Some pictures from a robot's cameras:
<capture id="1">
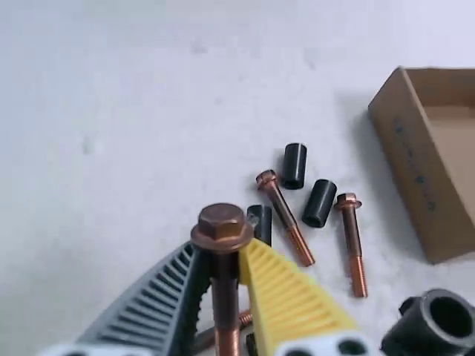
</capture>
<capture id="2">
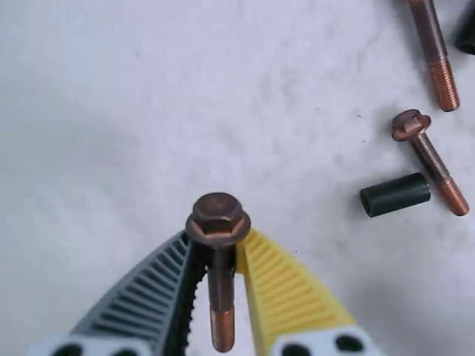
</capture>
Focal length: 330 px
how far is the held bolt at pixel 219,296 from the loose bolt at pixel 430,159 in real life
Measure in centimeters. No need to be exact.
Estimated: 14 cm.
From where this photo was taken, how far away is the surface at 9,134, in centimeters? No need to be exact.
I'd say 20 cm.
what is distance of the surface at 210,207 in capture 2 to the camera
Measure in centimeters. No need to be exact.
Close to 11 cm.
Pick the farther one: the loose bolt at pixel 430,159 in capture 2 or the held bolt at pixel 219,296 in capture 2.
My answer is the loose bolt.
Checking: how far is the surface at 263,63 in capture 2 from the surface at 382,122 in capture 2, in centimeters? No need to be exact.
About 7 cm apart.
